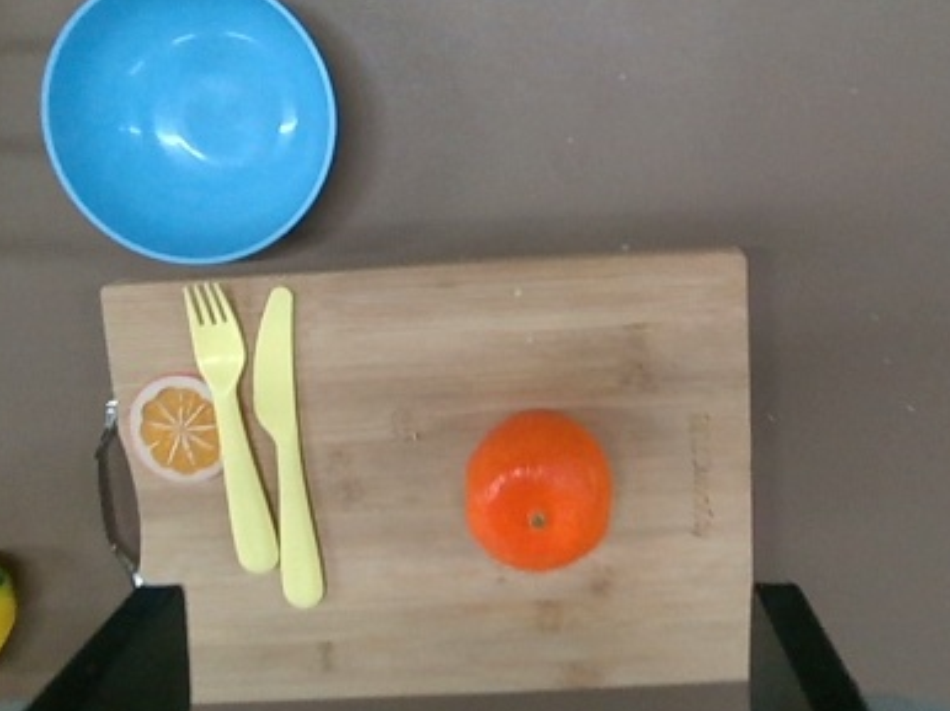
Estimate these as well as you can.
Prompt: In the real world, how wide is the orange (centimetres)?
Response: 6.9 cm

